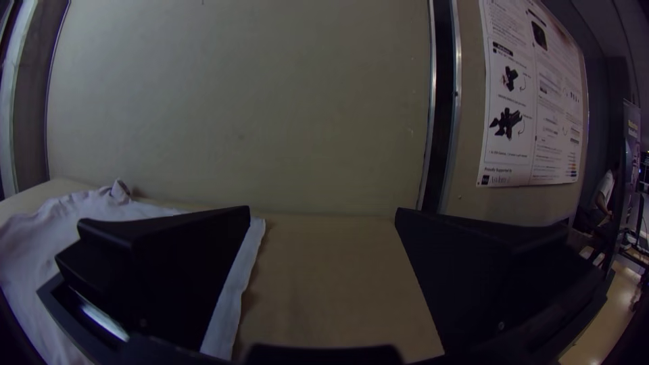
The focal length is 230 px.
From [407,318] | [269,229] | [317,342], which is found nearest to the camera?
[317,342]

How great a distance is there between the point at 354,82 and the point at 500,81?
52.7 cm

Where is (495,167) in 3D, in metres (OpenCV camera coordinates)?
(0.592, 0.045, 0.636)

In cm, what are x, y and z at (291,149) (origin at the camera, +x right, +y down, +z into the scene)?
(-7.9, -1.2, 56.8)

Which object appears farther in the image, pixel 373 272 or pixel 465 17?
pixel 465 17

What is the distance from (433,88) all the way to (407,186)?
288 mm

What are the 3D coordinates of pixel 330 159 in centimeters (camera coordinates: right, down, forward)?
(1.7, 1.3, 58.2)

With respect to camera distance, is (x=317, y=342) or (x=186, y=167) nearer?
(x=317, y=342)

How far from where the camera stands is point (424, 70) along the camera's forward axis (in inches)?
22.96

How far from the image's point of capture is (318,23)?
21.13 inches

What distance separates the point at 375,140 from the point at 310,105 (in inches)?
7.44

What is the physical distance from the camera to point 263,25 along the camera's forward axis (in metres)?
0.522

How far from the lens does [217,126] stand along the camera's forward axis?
1.769 ft

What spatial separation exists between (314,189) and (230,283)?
343 millimetres

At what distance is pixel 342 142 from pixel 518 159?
0.692 meters

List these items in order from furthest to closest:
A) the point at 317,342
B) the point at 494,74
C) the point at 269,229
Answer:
the point at 494,74 → the point at 269,229 → the point at 317,342

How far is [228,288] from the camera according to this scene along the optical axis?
263mm

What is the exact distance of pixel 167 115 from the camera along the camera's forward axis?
517 mm

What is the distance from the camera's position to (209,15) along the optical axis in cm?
49.8

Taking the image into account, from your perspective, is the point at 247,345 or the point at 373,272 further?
the point at 373,272

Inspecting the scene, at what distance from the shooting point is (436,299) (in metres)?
0.065

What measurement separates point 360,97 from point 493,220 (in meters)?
0.682

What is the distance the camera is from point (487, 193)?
0.651 meters
